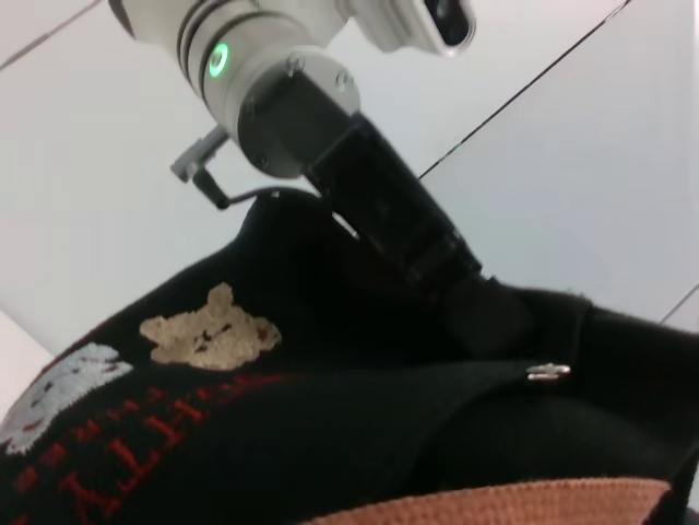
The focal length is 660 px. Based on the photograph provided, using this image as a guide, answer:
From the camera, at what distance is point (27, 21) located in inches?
23.73

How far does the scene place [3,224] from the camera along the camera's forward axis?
0.655 metres

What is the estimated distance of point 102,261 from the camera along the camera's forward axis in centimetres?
70.3

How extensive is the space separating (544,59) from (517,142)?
0.124 m

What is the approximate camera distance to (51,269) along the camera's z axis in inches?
27.15

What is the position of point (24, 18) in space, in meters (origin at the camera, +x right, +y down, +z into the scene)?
(-0.299, -0.222, 0.601)

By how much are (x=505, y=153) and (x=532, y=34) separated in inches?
6.12

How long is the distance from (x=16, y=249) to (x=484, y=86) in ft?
1.771

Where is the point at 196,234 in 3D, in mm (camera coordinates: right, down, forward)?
(-178, -33, 732)

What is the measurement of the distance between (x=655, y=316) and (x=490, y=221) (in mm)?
190

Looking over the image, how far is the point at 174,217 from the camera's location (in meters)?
0.716

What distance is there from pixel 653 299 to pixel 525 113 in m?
0.277

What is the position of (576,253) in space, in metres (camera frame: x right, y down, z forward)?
(0.218, -0.011, 0.661)

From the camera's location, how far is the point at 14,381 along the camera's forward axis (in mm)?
680

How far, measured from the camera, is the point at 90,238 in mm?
690

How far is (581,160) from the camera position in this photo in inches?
28.46

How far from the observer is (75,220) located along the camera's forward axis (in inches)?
26.70

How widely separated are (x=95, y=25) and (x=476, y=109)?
0.420 metres
